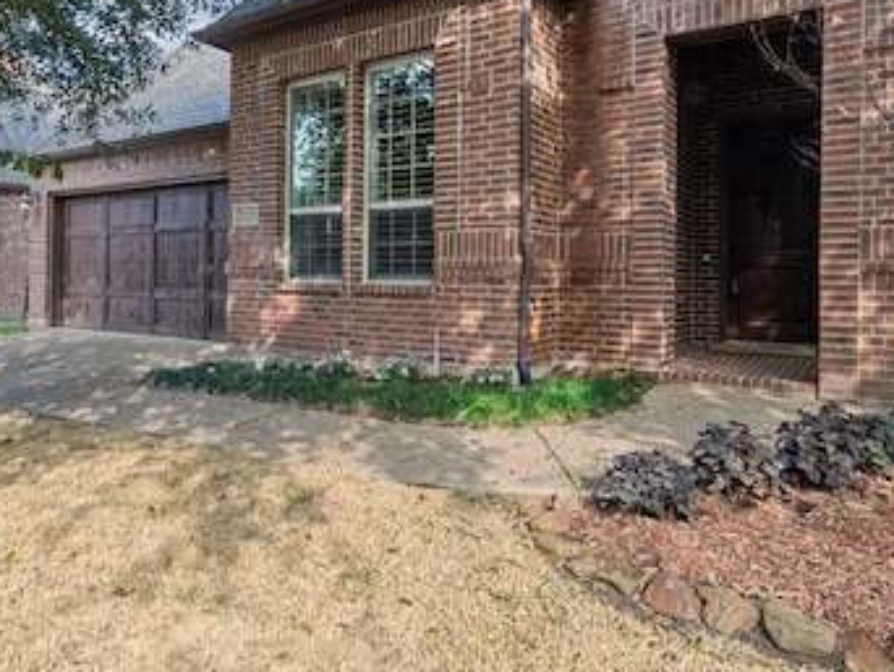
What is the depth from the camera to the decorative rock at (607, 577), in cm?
246.0
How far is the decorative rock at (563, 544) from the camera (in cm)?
266.0
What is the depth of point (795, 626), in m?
2.06
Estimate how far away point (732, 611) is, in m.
2.18
